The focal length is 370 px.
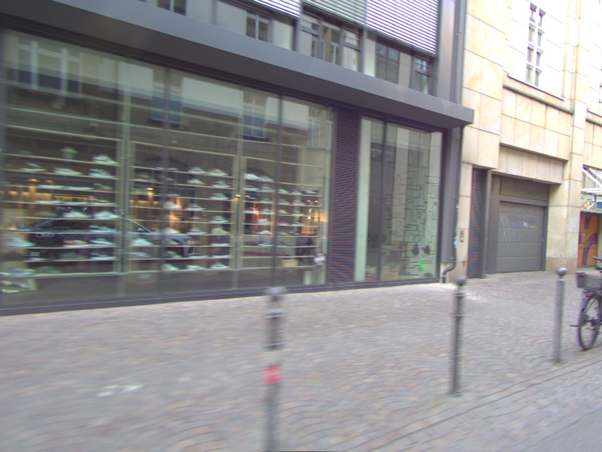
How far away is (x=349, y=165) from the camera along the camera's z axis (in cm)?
800

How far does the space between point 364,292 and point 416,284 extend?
183cm

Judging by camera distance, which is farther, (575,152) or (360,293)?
(575,152)

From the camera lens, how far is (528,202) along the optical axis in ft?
43.6

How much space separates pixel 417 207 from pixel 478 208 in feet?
7.16

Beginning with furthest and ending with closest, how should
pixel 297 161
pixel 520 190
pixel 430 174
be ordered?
1. pixel 520 190
2. pixel 430 174
3. pixel 297 161

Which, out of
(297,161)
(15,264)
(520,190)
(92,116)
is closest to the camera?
(15,264)

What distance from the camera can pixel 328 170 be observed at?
303 inches

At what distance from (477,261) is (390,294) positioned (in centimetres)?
477

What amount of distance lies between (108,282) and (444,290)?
22.0 ft

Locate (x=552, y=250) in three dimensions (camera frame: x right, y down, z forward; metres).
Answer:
(9.12, 0.86, 13.30)

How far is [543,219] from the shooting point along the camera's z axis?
13.5m

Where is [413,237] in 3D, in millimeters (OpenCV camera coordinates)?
(3139, 306, 10277)

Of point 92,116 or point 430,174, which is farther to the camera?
point 430,174

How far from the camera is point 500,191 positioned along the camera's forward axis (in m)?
12.1

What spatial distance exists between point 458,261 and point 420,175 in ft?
8.11

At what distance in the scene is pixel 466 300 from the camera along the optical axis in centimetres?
736

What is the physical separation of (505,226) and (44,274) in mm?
12823

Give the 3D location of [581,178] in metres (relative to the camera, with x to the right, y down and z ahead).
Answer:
(10.72, -1.74, 14.03)

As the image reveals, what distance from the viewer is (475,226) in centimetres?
1086

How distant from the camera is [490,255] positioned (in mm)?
11877

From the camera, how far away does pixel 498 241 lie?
12.3 metres

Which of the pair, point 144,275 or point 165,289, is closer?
point 165,289
